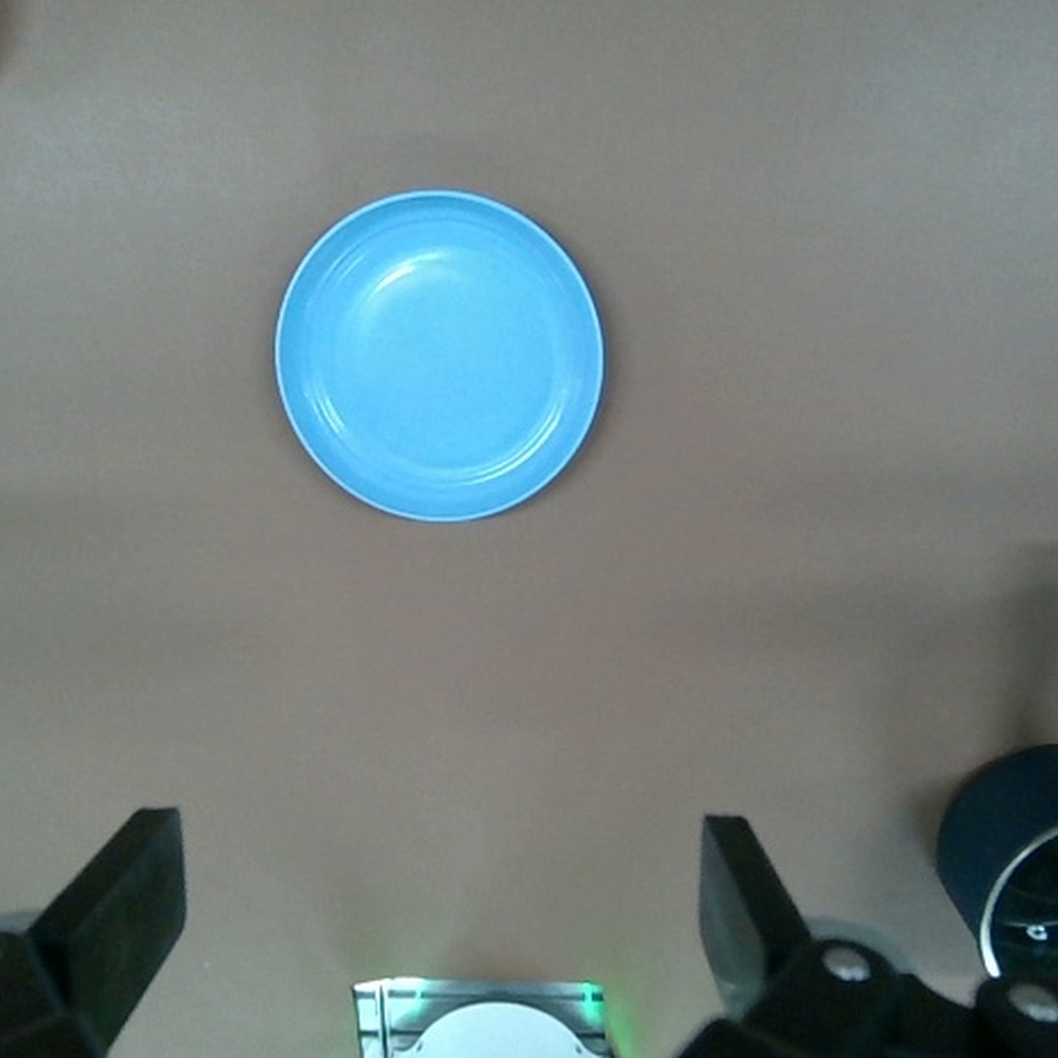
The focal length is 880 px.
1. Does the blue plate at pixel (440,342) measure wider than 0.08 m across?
yes
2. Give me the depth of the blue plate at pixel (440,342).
0.545 m
